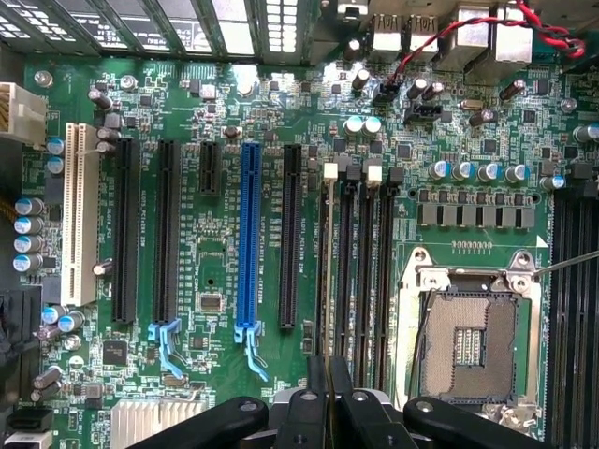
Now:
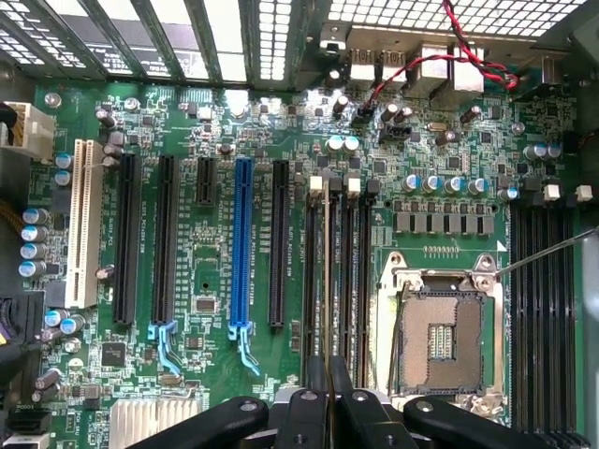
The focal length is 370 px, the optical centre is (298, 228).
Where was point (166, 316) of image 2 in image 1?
[167, 315]
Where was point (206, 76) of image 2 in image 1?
[209, 49]
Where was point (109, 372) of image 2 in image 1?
[111, 371]
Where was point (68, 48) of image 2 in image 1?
[52, 18]
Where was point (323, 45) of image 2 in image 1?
[341, 10]
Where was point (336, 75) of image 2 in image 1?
[356, 45]
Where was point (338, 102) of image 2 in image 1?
[358, 77]
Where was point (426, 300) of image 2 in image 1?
[453, 301]
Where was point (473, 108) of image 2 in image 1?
[515, 83]
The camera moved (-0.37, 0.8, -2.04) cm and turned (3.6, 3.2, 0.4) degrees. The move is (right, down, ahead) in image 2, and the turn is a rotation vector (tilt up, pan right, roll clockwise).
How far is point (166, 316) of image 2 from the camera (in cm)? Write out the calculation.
Same point in image 1: (167, 315)
Lens distortion: small
With the camera's turn undone = (167, 315) rotated by (-3.6, -3.2, -0.4) degrees = (141, 343)
Parallax in y = 343 - 316 = 27 px
Pixels from centre = 343 - 228 = 115 px
Depth = (focal length * move down - pixels from centre * move ahead) / parallax = (370 * 0.8 - 115 * (-2.04)) / 27 = (296 - (-234.6)) / 27 = 530.6 / 27 = 19.7 cm
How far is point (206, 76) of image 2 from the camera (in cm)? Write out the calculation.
Same point in image 1: (209, 49)
Lens distortion: small
With the camera's turn undone = (209, 49) rotated by (-3.6, -3.2, -0.4) degrees = (188, 75)
Parallax in x = 188 - 206 = -18 px
Pixels from centre = 188 - 298 = -110 px
Depth = (focal length * move right - pixels from centre * move ahead) / parallax = (370 * (-0.37) - (-110) * (-2.04)) / (-18) = (-136.9 - 224.4) / (-18) = -361.3 / (-18) = 20.1 cm
